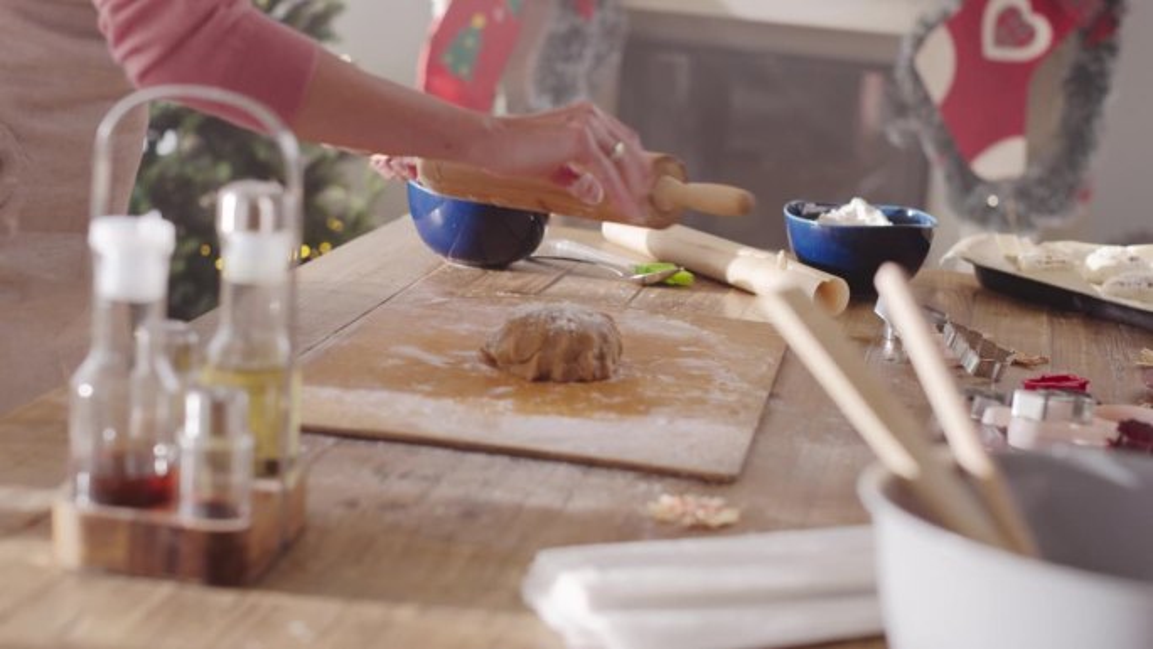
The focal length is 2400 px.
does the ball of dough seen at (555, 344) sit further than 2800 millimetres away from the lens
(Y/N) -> N
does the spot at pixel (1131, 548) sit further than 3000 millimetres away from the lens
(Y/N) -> N
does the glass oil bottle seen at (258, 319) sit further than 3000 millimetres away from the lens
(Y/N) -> N
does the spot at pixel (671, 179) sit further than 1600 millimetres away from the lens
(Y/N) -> Y
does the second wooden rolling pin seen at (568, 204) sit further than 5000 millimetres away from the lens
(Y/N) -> N
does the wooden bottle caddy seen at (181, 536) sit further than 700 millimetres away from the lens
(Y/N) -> Y
